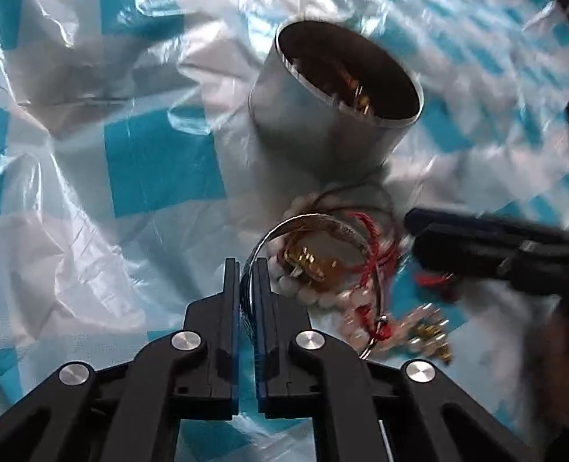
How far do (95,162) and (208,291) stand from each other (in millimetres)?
83

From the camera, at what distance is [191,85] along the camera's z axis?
0.615ft

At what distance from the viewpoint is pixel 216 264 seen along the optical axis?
0.517 feet

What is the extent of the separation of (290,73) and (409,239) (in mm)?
116

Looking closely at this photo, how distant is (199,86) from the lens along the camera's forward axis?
0.189 metres

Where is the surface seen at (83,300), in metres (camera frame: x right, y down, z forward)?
(-0.074, 0.029, 0.120)

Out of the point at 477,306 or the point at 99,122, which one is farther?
the point at 477,306

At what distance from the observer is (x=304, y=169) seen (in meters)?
0.203

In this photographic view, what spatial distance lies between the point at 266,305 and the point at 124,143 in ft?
0.382

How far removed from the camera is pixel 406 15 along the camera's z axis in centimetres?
34.9

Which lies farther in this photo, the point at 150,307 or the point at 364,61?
the point at 364,61

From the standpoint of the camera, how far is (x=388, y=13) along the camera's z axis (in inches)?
12.20

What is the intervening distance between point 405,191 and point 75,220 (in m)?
0.188

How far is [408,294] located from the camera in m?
0.189

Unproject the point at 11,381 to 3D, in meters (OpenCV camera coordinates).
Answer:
(-0.090, 0.057, 0.090)

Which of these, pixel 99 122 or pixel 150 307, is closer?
pixel 150 307

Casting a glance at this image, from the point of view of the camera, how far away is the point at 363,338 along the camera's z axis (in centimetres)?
16.5
